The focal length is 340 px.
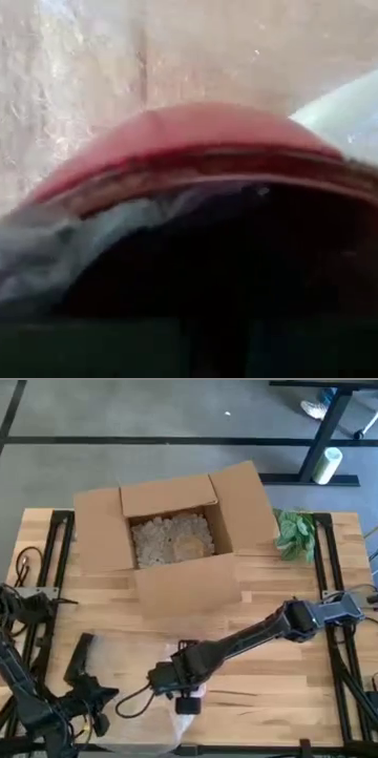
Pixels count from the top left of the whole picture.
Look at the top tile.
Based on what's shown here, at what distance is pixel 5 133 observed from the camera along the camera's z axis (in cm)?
13.1

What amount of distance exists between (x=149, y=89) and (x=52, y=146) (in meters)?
0.045

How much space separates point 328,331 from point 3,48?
139mm

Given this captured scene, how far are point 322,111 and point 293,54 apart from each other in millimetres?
24

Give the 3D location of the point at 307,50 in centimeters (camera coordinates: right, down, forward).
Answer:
(4.2, -5.0, 12.5)

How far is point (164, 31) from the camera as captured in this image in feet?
0.403

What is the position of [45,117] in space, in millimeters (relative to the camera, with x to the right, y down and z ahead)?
(-56, -28, 130)

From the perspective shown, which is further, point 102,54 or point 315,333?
point 102,54

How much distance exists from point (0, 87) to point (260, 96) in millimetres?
99

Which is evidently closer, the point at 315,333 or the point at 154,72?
the point at 315,333

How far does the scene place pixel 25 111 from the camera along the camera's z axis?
12.9 cm

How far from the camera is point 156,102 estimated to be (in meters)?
0.129

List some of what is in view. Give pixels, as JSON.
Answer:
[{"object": "mug", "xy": [191, 158]}]

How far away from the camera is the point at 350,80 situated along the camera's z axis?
5.01 inches

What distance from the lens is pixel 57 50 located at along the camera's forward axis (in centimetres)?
12.4

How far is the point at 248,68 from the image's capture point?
126 mm

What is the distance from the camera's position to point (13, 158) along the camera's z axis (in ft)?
0.439
